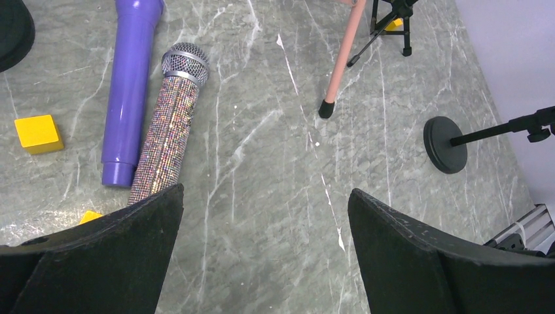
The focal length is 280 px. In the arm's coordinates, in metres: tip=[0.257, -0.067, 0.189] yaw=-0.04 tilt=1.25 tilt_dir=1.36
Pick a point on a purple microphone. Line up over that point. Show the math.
Purple microphone: at (122, 140)
Where the gripper would land: (194, 221)
Error right in the picture ~ -0.079 m
Error up in the picture ~ 0.067 m
Picture right, in the arm's axes = (cos(yaw), sin(yaw)) = (cos(-0.04), sin(-0.04)) = (0.999, -0.040)
Picture up, in the arm's axes = (-sin(yaw), cos(yaw)) = (0.040, 0.999)
Move = error right * picture right + error up * picture up = -0.079 * (0.999, -0.040) + 0.067 * (0.040, 0.999) = (-0.076, 0.070) m
Target = tip + move = (0.257, -0.067) + (-0.076, 0.070) = (0.181, 0.003) m
Distance to move = sqrt((-0.076)**2 + 0.070**2) = 0.103 m
Lined up already (within 0.02 m)? 0.103 >= 0.02, so no
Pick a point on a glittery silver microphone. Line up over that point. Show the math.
Glittery silver microphone: at (184, 60)
Where the gripper would land: (194, 221)
Error right in the picture ~ -0.036 m
Error up in the picture ~ 0.155 m
Picture right, in the arm's axes = (cos(yaw), sin(yaw)) = (cos(-0.04), sin(-0.04)) = (0.999, -0.040)
Picture up, in the arm's axes = (-sin(yaw), cos(yaw)) = (0.040, 0.999)
Move = error right * picture right + error up * picture up = -0.036 * (0.999, -0.040) + 0.155 * (0.040, 0.999) = (-0.030, 0.156) m
Target = tip + move = (0.257, -0.067) + (-0.030, 0.156) = (0.227, 0.089) m
Distance to move = sqrt((-0.030)**2 + 0.156**2) = 0.159 m
Lined up already (within 0.02 m)? 0.159 >= 0.02, so no
